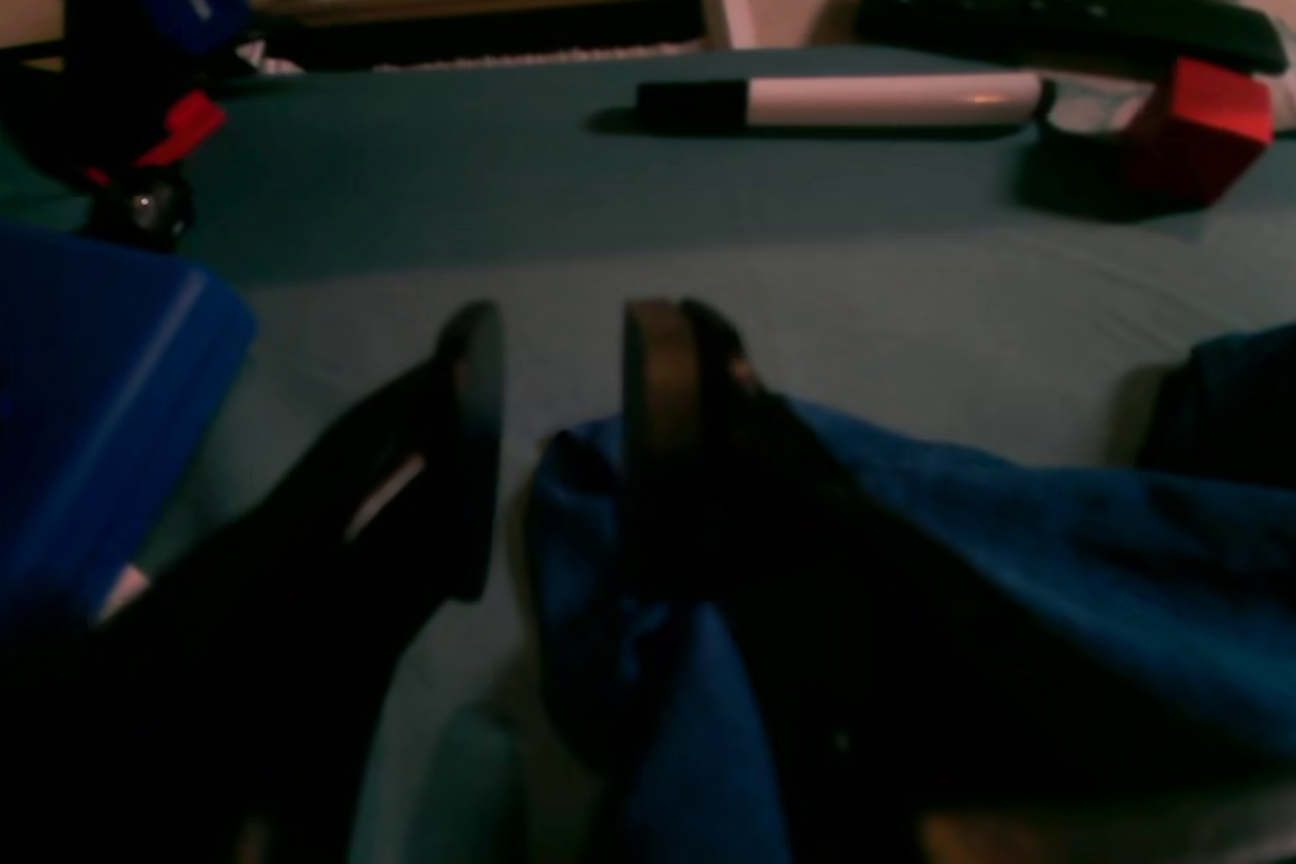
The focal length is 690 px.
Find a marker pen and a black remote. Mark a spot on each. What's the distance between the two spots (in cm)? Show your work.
Marker pen: pixel (942, 100), depth ≈ 24.1 cm
Black remote: pixel (981, 14), depth ≈ 25.3 cm
Gap across the image ≈ 4.3 cm
Depth gap = 25.3 − 24.1 = 1.2 cm
Distance = √(gap across the image² + depth gap²) = √(4.3² + 1.2²) = 4.5 cm
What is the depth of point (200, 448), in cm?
21.8
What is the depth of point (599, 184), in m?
0.257
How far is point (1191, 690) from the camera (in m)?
0.143
